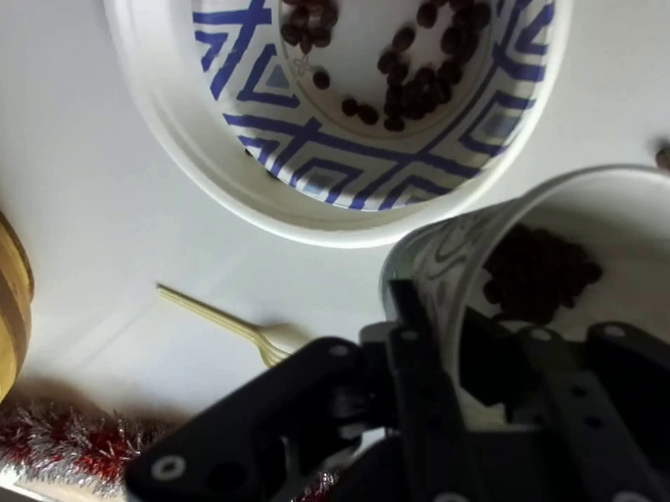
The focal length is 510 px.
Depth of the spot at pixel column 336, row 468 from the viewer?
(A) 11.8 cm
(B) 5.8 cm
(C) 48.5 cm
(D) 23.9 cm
(A)
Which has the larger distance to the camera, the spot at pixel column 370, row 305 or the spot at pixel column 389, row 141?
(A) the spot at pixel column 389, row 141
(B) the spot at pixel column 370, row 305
(B)
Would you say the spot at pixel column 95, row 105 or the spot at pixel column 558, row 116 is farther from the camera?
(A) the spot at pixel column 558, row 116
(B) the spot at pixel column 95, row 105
(B)
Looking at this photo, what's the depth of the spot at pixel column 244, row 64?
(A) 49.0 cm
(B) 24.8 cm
(B)
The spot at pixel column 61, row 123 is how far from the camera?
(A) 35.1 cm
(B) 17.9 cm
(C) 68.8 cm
(A)
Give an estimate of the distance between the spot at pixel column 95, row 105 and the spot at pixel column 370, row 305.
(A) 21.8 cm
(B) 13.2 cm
(A)
